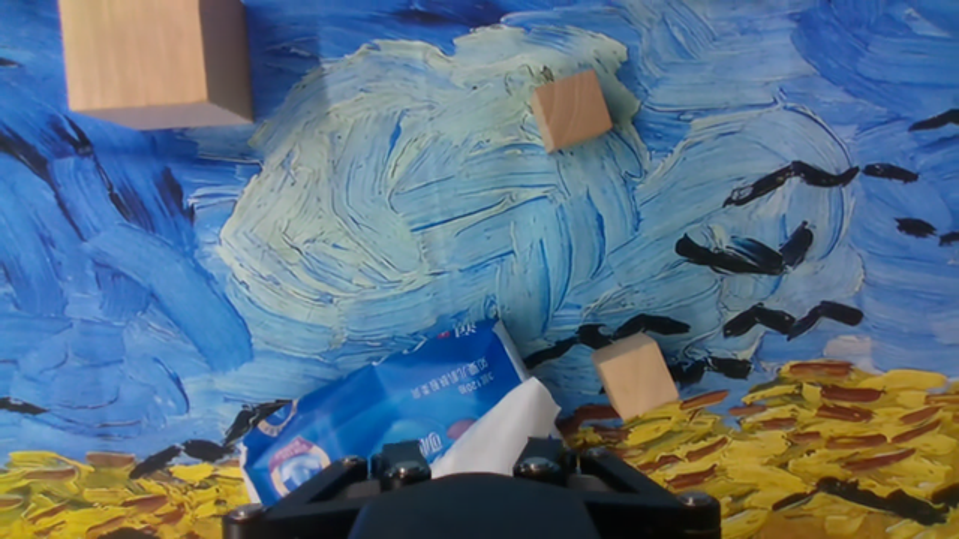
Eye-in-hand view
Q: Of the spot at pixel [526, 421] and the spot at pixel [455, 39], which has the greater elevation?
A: The spot at pixel [526, 421]
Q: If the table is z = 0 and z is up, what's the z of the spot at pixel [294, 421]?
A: 3.3 cm
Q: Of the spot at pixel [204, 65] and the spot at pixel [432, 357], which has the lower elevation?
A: The spot at pixel [432, 357]
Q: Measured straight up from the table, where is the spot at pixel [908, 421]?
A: 0.0 cm
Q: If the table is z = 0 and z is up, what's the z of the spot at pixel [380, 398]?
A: 3.4 cm
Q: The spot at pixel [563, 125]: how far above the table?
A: 2.7 cm
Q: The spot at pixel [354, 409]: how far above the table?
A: 3.5 cm
